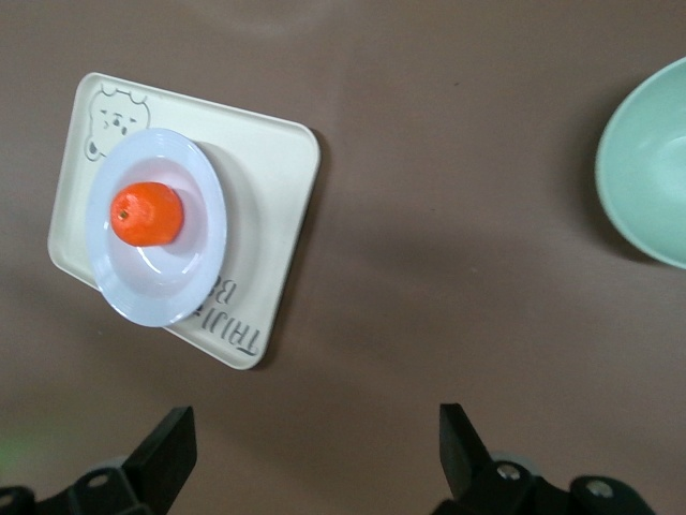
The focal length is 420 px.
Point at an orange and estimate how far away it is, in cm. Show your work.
Location: (146, 211)
Edges: (110, 214), (182, 214)
Size in the image = 182 − 110 = 72 px
Physical size ≈ 7.9 cm
Distance = focal length × physical size ÷ size in the image = 420 × 7.9 ÷ 72 = 46.1 cm
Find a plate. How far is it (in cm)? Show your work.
Location: (155, 284)
Edges: (157, 129), (157, 326)
Size in the image = 326 − 129 = 197 px
Physical size ≈ 22.3 cm
Distance = focal length × physical size ÷ size in the image = 420 × 22.3 ÷ 197 = 47.5 cm
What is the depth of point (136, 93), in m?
0.513
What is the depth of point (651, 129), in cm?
28.0
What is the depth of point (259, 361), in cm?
44.8
